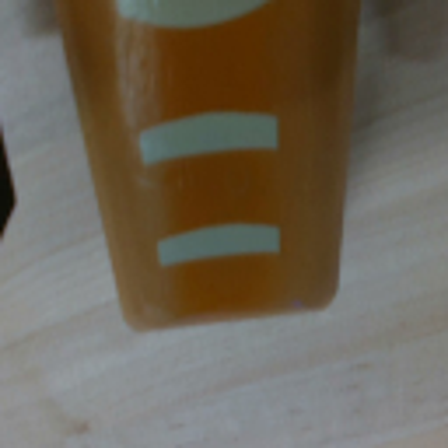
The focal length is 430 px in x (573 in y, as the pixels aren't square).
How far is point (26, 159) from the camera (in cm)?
9.6
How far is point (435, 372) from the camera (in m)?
0.133
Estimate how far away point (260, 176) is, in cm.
7.0
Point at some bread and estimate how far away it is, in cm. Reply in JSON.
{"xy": [229, 159], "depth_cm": 6.8}
